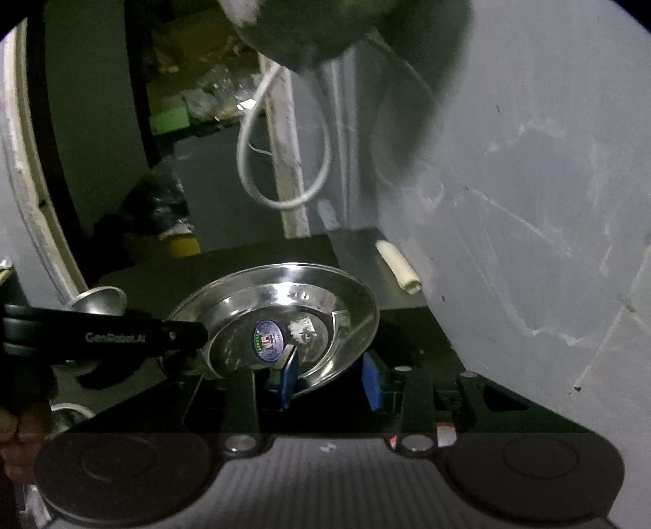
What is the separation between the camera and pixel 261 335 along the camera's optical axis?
20.5 centimetres

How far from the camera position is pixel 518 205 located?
0.489ft

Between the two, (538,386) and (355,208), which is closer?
(538,386)

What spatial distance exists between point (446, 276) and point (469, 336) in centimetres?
6.0

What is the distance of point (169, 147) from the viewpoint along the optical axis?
1533 mm

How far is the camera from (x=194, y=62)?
4.283ft

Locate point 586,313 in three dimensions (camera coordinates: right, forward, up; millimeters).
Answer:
(124, 107, -15)

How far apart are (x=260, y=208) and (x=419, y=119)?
2.896ft

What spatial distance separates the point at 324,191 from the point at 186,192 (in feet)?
2.009

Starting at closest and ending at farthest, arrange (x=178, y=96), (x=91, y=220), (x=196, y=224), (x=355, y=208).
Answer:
(x=355, y=208) < (x=196, y=224) < (x=91, y=220) < (x=178, y=96)

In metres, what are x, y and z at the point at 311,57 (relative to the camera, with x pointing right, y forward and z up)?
(-0.022, 0.272, 0.255)

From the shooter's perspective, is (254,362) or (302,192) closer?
(254,362)

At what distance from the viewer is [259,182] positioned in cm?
100.0

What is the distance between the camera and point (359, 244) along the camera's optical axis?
0.410 meters

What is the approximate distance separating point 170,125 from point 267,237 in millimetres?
1071

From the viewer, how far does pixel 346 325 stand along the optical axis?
0.626 feet

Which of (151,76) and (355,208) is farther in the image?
(151,76)

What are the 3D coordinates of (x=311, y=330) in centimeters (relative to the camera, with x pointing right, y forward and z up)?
(-1.3, 20.3, -3.3)

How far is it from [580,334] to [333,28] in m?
0.310

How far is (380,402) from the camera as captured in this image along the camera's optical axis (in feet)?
0.315

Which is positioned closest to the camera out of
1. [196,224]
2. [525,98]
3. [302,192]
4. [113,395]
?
[525,98]

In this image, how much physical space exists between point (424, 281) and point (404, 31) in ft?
0.862

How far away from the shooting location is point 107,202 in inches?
52.67
